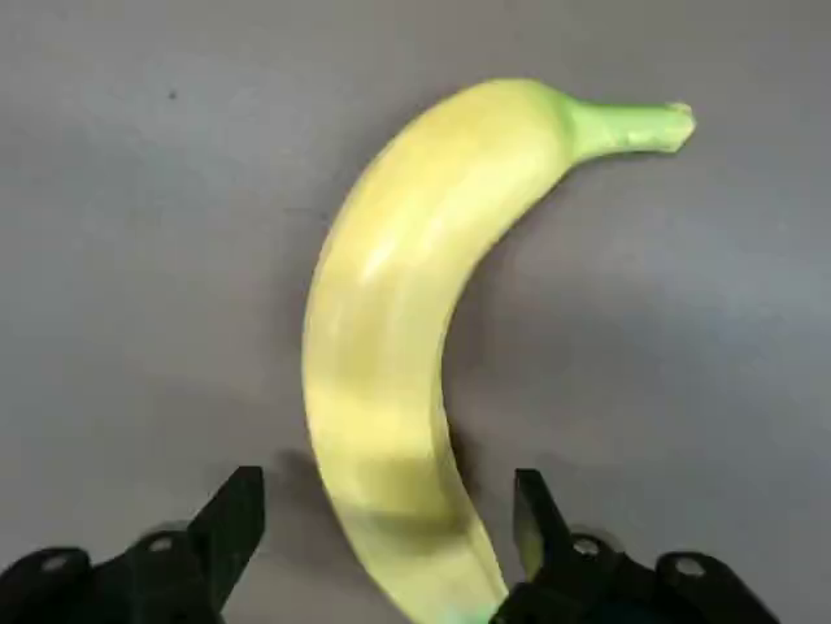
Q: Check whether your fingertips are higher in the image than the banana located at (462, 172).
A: No.
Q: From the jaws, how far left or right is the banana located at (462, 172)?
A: The left-right offset of the banana located at (462, 172) with respect to the end effector is 2.0cm to the right.
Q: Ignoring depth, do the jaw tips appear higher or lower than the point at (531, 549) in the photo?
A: The jaw tips are higher in the photo.
